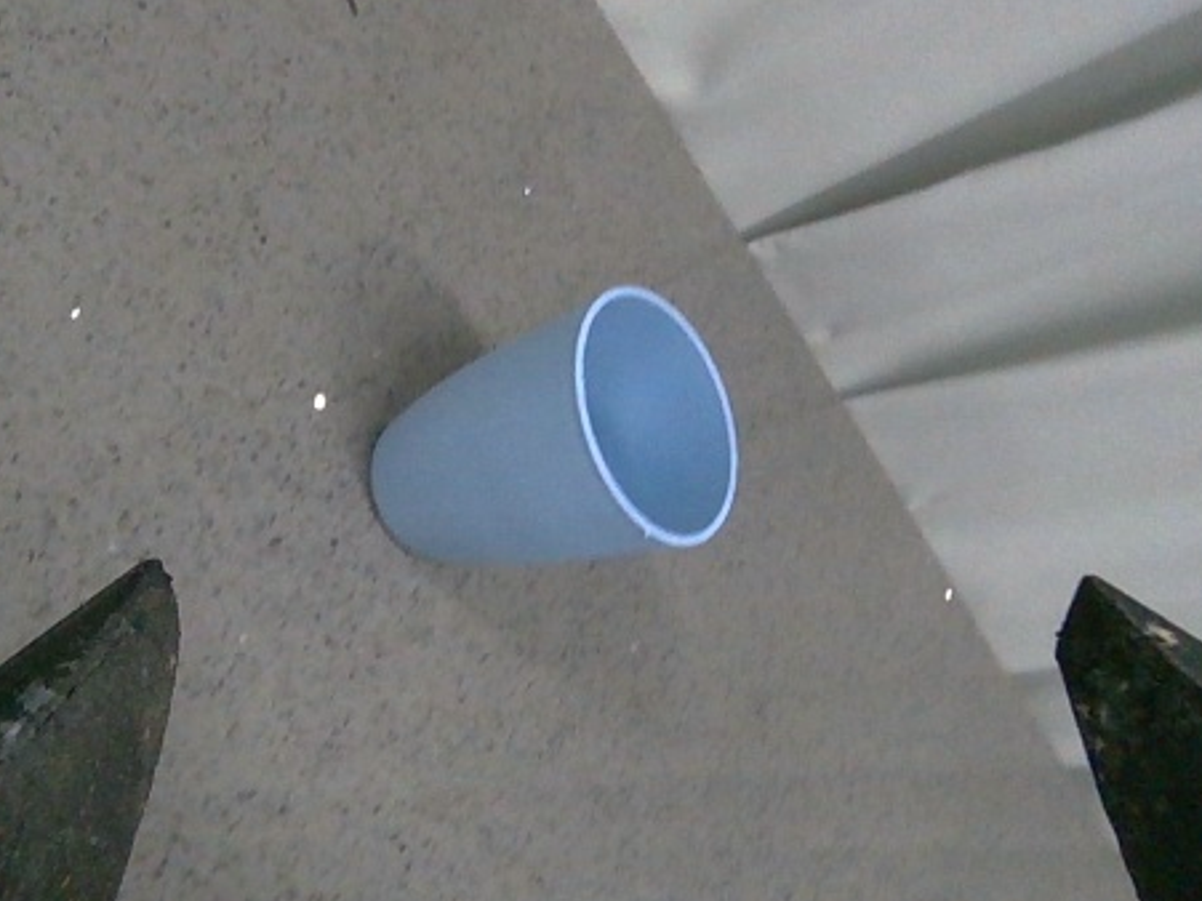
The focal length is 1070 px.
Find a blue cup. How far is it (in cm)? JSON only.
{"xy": [494, 465], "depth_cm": 31.1}
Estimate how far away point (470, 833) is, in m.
0.356
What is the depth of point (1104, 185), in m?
0.533
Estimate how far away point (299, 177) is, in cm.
37.6
